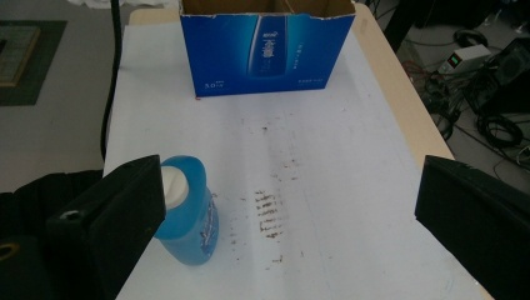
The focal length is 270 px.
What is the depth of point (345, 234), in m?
0.39
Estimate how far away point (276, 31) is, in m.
0.40
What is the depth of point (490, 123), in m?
1.39
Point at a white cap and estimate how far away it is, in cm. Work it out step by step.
Position in the image: (174, 178)
Edge pixels: (173, 166), (178, 205)
Apparent size = √((178 − 173)² + (205 − 166)²) = 39 px
True size ≈ 3.0 cm
Depth = focal length × true size ÷ apparent size = 270 × 3.0 ÷ 39 = 20.8 cm
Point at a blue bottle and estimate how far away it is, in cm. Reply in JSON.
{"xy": [186, 234], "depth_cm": 23.5}
